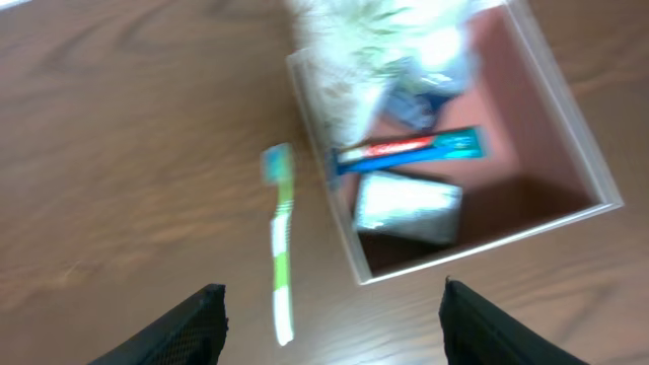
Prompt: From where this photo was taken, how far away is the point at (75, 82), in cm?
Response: Looks like 37.1 centimeters.

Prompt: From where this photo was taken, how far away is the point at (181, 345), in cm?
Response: Looks like 6.9 centimeters.

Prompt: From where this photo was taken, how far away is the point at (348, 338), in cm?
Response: Looks like 30.5 centimeters.

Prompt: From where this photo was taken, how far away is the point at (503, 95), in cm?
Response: Looks like 31.5 centimeters.

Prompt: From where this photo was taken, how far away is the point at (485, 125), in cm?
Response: Looks like 34.0 centimeters.

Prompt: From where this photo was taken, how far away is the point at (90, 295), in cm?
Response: Looks like 32.2 centimeters.

